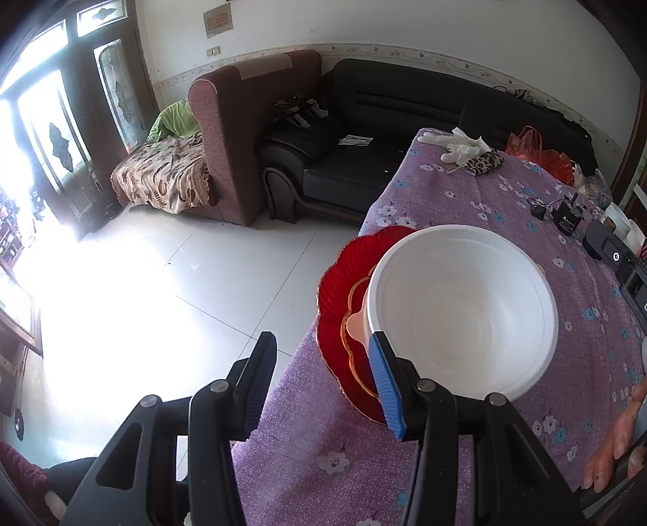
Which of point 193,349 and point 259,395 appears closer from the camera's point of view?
point 259,395

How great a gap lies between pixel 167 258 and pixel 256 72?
1.201 m

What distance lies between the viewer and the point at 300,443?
174 millimetres

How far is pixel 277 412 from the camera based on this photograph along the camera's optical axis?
0.639 ft

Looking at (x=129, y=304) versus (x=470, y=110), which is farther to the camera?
(x=129, y=304)

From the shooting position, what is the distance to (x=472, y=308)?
18.7 centimetres

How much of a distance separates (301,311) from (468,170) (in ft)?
2.972

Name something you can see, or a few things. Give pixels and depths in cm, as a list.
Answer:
- large white bowl (465, 311): 18.7 cm
- red scalloped plate (340, 283): 21.4 cm
- small orange plate (354, 323): 18.4 cm

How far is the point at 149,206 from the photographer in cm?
173.5

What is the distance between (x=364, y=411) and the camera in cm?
15.1

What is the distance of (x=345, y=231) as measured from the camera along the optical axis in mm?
1418

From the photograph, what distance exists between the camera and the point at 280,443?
17.5cm

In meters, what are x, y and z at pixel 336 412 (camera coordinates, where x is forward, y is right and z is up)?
(0.191, 0.012, -0.121)

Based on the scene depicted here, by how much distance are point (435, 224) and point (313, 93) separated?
1.466 metres

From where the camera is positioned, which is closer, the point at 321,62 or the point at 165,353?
the point at 165,353

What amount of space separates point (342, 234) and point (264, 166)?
22.84 inches

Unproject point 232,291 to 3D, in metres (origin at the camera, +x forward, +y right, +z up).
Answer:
(1.211, -0.461, -0.097)

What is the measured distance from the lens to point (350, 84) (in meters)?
1.178
